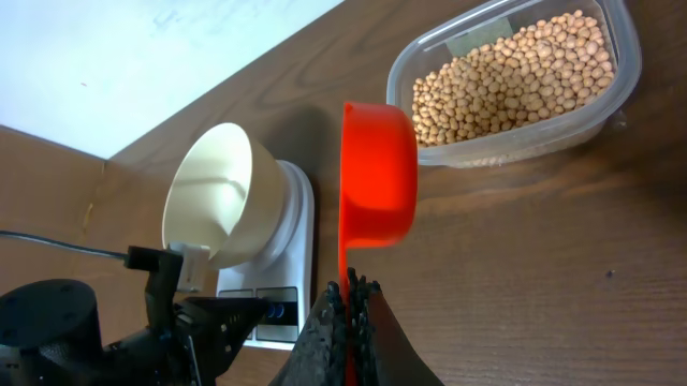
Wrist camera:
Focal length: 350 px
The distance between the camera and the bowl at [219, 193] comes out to 0.447 metres.
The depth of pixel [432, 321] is 0.284 metres.
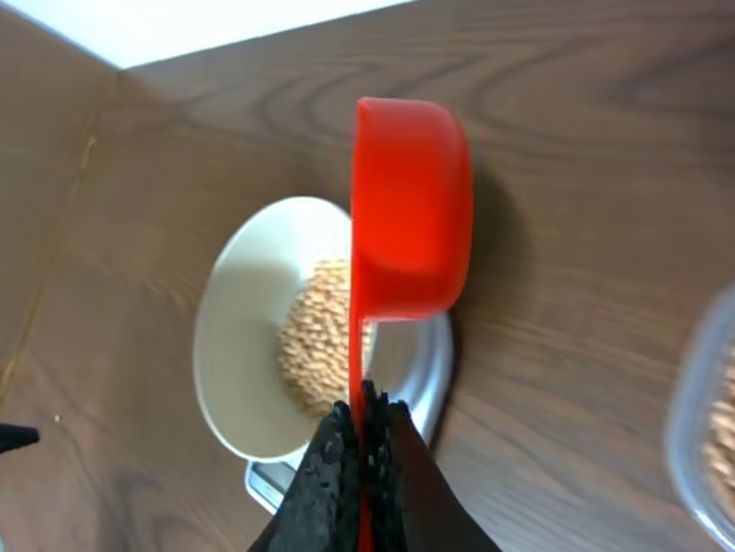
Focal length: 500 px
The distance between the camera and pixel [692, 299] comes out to 0.266 metres.
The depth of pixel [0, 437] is 0.338 metres.
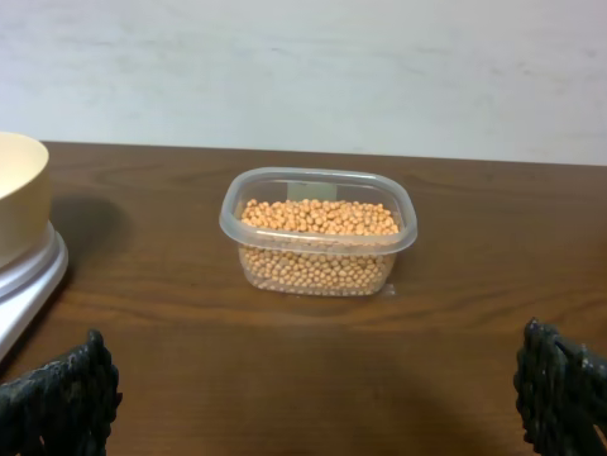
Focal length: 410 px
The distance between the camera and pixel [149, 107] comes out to 0.572 metres.
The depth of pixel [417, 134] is 0.599 metres.
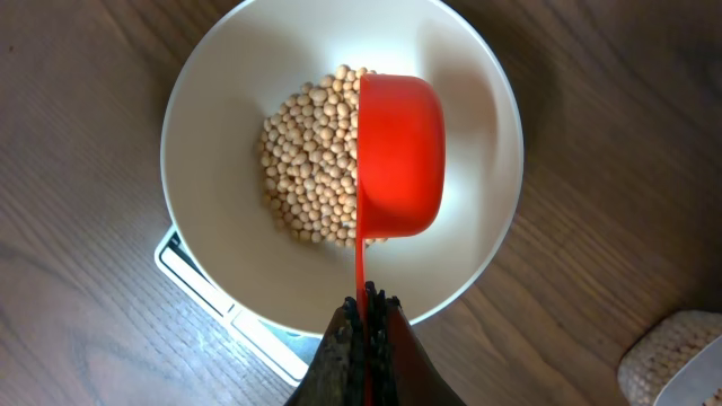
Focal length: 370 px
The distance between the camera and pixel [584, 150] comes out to 0.254 metres.
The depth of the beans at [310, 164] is 0.227 metres.
